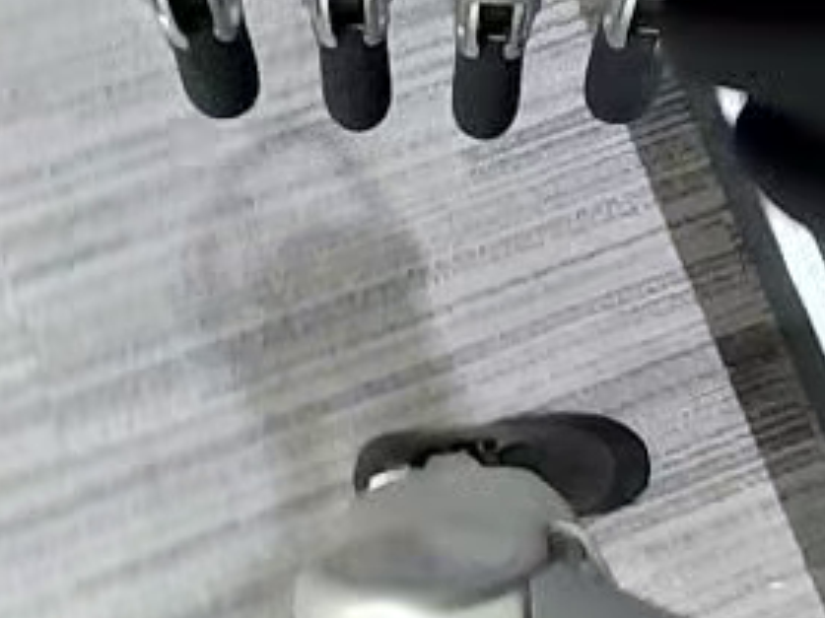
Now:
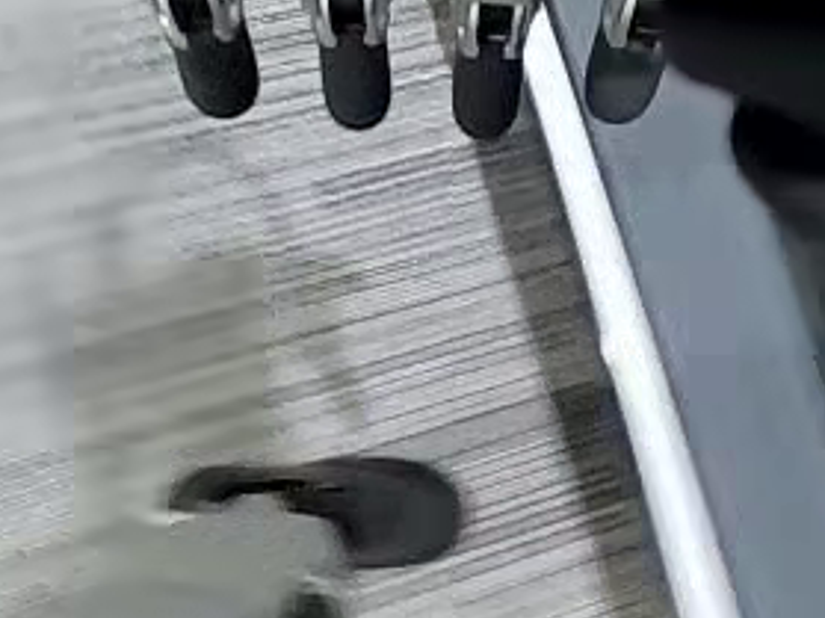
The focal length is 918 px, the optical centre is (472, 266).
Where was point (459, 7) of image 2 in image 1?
on the gripper
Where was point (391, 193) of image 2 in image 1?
[535, 155]
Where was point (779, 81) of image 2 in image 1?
on the gripper
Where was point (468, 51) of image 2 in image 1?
on the gripper
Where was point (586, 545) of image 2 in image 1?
[770, 486]
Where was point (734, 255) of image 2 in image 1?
out of view
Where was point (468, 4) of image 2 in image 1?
on the gripper
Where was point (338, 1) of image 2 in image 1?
on the gripper
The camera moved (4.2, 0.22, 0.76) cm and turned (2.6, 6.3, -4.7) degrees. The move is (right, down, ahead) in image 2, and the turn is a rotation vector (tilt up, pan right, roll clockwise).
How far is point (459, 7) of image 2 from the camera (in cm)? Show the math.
Match in image 1: it moves with the camera, so can't triangulate
Estimated depth ≈ 16.0 cm
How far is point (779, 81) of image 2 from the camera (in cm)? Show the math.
Match in image 1: it moves with the camera, so can't triangulate
Estimated depth ≈ 7.4 cm
